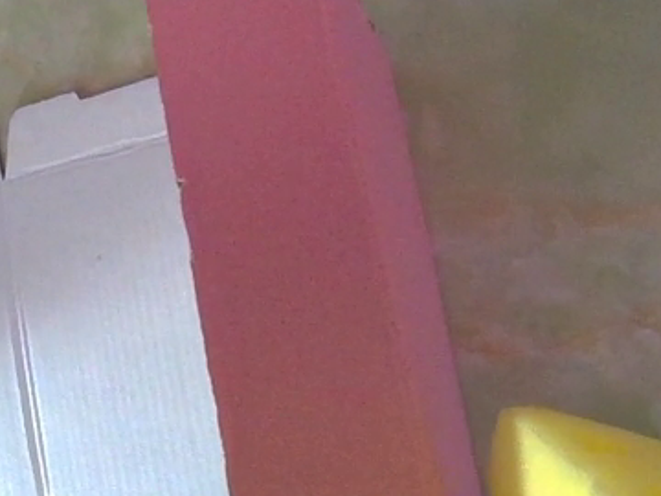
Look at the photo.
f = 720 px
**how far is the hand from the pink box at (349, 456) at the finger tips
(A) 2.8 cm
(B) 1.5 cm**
B

